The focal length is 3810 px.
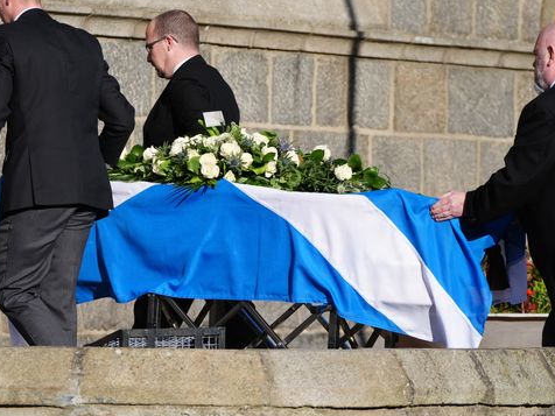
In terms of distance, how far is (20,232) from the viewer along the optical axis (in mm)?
13619

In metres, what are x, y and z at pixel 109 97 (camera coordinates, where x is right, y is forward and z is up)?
(-0.63, 14.33, 0.42)

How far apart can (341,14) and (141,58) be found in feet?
7.35

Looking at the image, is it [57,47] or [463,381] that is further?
[57,47]

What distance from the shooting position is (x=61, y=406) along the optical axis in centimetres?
1051

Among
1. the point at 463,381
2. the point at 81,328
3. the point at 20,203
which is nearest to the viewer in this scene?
the point at 463,381

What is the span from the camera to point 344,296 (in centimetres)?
1471

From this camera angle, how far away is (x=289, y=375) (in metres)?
10.8

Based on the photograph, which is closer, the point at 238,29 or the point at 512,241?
the point at 512,241

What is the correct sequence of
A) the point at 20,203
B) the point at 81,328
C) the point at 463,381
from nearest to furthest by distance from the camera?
1. the point at 463,381
2. the point at 20,203
3. the point at 81,328

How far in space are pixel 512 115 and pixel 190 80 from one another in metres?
9.32

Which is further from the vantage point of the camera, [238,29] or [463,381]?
[238,29]

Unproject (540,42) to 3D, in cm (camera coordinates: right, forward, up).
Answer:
(97, 1400, 61)

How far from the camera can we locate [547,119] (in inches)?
532

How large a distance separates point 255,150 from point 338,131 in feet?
28.2

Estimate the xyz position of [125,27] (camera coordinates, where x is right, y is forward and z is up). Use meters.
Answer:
(-0.87, 21.85, 1.04)

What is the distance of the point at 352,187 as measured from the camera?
15471 mm

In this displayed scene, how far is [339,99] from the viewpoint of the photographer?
2395cm

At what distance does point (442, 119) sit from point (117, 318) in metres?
3.91

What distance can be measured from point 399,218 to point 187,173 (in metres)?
0.89

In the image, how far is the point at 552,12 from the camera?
26448mm

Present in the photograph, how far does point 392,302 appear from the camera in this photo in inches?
582

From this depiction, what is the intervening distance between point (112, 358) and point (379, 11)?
546 inches
